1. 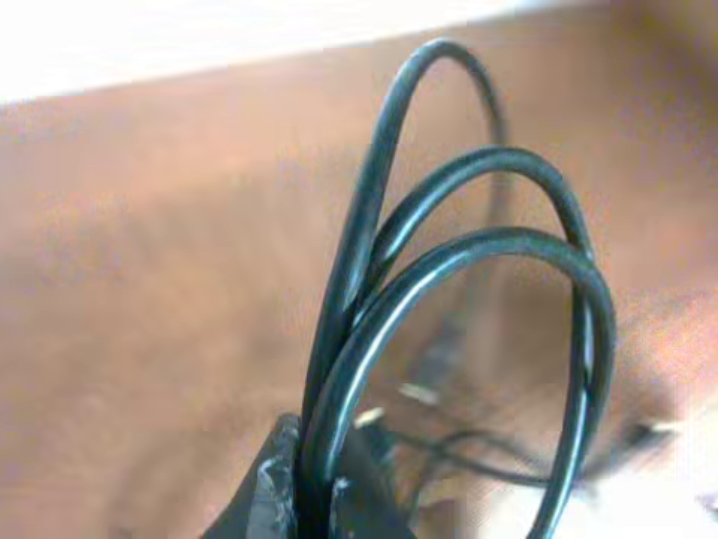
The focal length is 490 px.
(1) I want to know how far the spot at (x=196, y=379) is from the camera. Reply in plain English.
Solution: That's 30.5 cm.
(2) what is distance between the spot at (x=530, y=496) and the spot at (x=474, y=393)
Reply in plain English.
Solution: Close to 7.4 cm.
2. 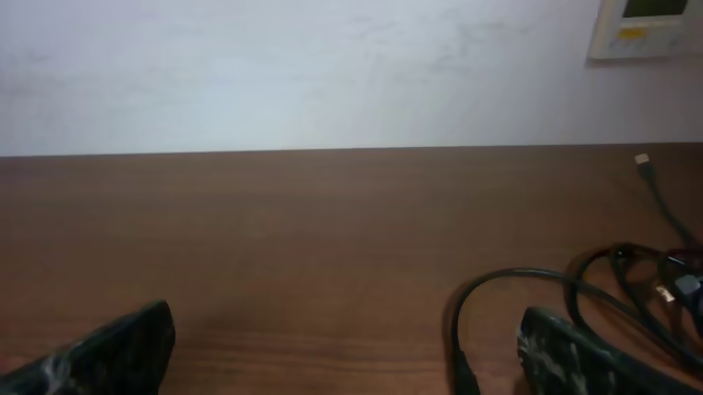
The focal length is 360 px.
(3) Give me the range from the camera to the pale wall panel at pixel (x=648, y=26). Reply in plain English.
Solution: Roughly 49.7 cm.
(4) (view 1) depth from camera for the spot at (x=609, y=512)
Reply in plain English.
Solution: Estimated at 34.3 cm.
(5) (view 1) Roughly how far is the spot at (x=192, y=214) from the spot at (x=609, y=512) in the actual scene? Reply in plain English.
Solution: Around 36.4 cm, point to point.
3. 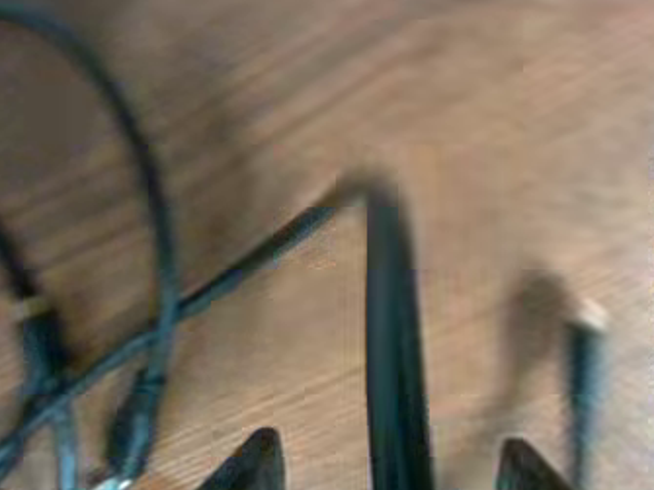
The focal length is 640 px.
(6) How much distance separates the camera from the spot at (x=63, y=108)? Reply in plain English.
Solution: It's 21.5 cm away.
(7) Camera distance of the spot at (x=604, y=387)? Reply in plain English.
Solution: Its depth is about 17.4 cm.
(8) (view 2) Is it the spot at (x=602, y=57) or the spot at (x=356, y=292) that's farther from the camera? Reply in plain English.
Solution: It would be the spot at (x=602, y=57).
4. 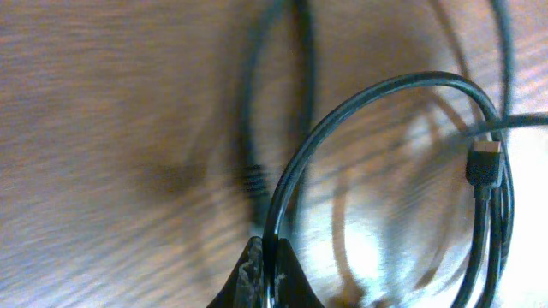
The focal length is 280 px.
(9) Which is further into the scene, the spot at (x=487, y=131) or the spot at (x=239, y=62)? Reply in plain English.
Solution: The spot at (x=487, y=131), by depth.
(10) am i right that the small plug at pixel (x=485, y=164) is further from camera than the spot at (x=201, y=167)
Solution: Yes
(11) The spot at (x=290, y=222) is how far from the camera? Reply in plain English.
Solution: 12.7 cm, roughly.
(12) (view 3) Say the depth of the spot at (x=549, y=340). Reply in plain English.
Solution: Around 17.7 cm.
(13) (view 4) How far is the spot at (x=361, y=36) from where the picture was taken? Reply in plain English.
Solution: 13.0 cm, roughly.
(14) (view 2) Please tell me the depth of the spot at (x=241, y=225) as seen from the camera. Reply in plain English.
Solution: Depth: 43.6 cm.
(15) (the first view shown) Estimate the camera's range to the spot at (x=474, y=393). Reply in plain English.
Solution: 35.7 cm or so.
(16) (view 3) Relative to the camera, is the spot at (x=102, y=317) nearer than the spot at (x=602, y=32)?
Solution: No
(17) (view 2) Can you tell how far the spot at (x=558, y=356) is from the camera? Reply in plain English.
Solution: The depth is 7.9 cm.
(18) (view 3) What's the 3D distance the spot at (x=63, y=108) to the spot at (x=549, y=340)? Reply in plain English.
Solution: Best guess: 17.0 cm.
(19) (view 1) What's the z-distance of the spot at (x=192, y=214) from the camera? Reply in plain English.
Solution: That's 36.0 cm.
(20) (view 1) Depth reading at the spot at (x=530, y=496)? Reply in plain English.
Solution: That's 33.2 cm.
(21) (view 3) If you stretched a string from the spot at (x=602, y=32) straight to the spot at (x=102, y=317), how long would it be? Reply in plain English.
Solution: About 17.8 cm.
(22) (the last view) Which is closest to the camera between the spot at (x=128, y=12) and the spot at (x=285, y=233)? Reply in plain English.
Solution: The spot at (x=128, y=12) is in front.
